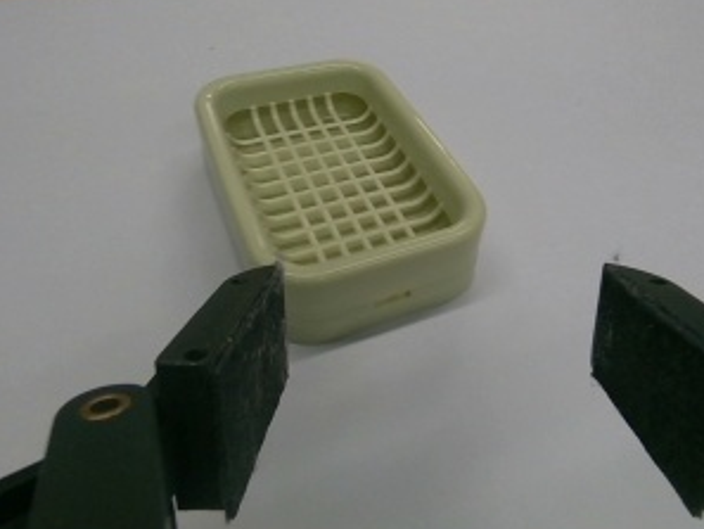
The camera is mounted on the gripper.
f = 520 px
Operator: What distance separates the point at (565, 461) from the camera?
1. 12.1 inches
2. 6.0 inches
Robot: 2.
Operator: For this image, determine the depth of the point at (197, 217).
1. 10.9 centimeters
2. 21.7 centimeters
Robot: 2.
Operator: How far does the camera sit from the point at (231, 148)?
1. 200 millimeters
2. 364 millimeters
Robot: 1.
